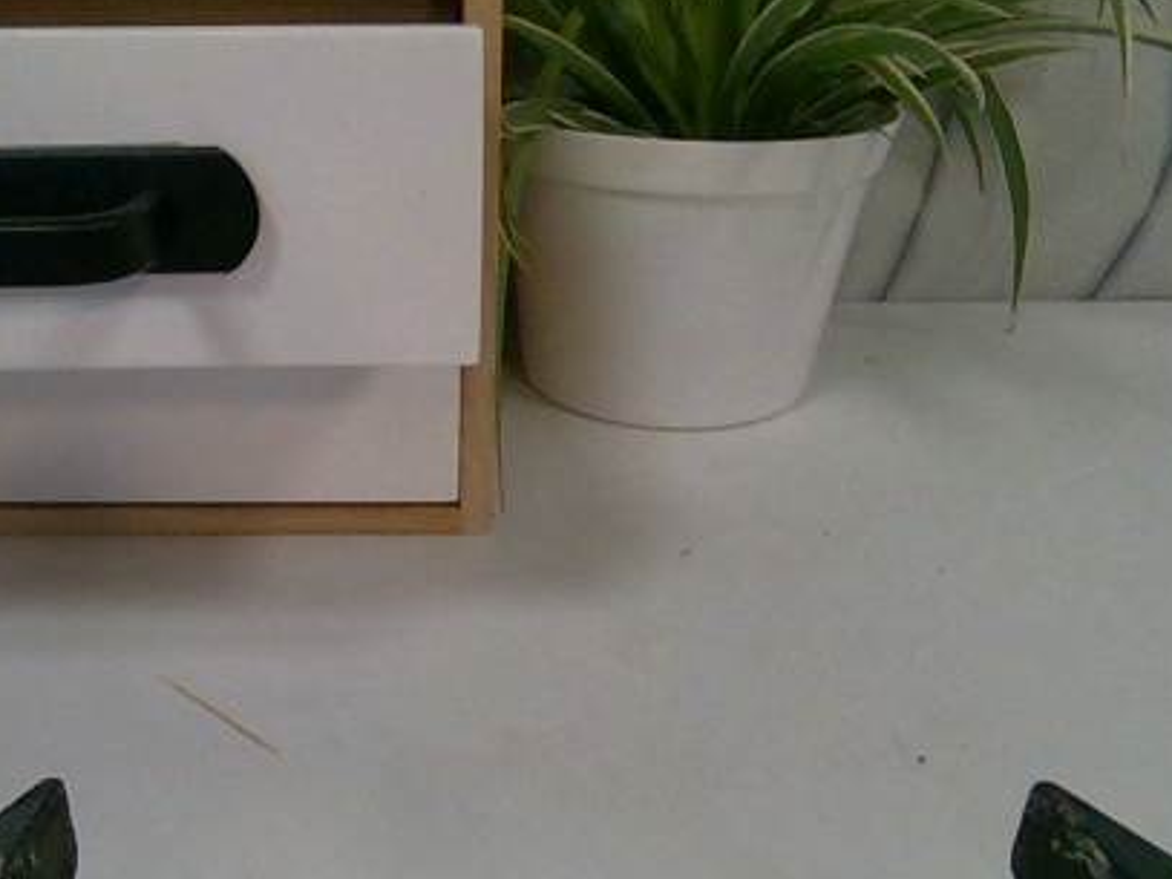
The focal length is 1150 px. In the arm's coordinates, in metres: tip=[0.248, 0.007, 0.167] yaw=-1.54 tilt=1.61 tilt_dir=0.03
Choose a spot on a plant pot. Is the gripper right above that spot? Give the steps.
Plant pot: at (686, 275)
Spot straight below the gripper: below the image
Gap right in the image ≈ 0.097 m
Gap up in the image ≈ 0.398 m
Image right, in the arm's axes = (cos(yaw), sin(yaw)) = (cos(-1.54), sin(-1.54)) = (0.031, -1.000)
Image up, in the arm's axes = (-sin(yaw), cos(yaw)) = (1.000, 0.031)
Move = gap right · image right + gap up · image up = 0.097 · (0.031, -1.000) + 0.398 · (1.000, 0.031) = (0.401, -0.085) m
Target = tip + move = (0.248, 0.007) + (0.401, -0.085) = (0.649, -0.078) m
Length of the move = √(0.401² + (-0.085)²) = 0.410 m
Lined up (within 0.02 m)? 0.410 ≥ 0.02, so no
